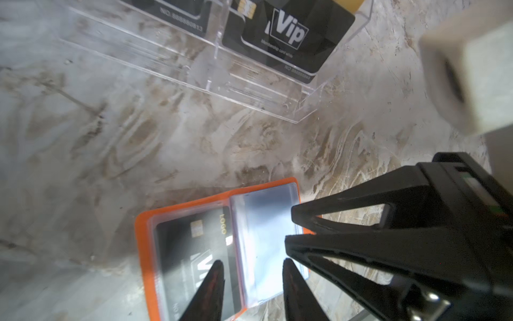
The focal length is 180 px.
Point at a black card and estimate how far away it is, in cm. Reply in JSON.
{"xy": [195, 240], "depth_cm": 13.6}
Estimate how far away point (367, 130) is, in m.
0.240
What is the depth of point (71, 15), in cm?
12.4
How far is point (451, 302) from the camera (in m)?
0.070
